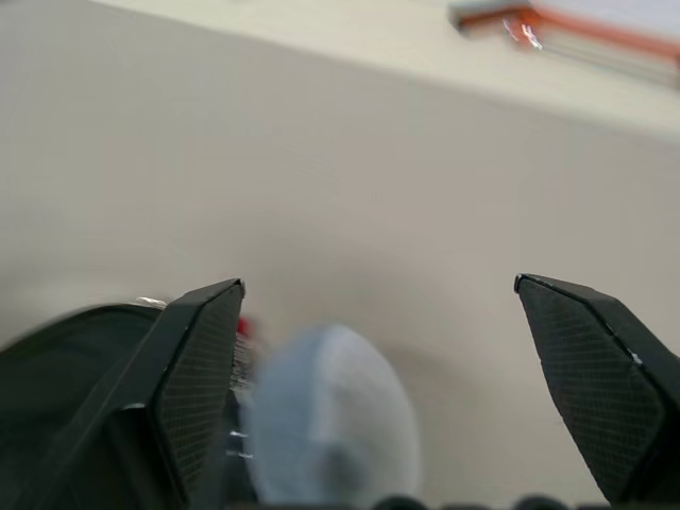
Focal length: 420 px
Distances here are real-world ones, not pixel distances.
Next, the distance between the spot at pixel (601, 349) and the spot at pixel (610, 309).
1 centimetre
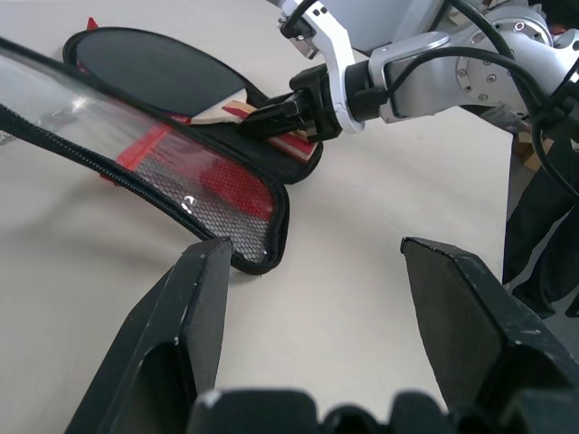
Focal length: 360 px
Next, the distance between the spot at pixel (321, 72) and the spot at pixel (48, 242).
22 centimetres
